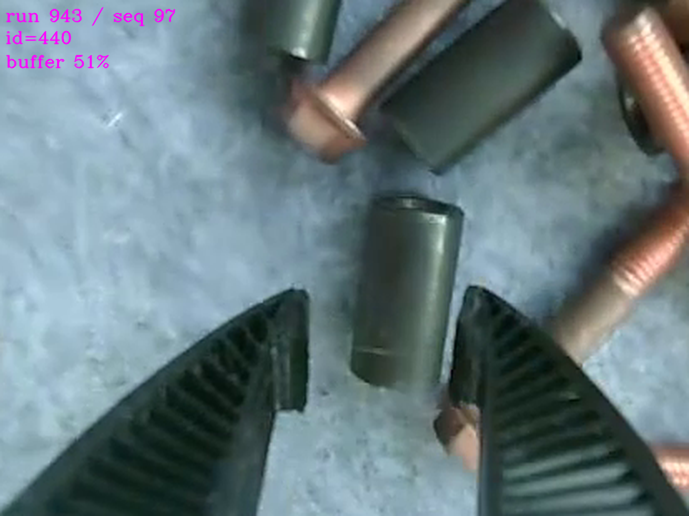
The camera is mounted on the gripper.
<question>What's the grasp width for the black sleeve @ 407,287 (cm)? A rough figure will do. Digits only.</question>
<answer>2</answer>
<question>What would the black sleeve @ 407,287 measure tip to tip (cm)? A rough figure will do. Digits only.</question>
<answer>4</answer>
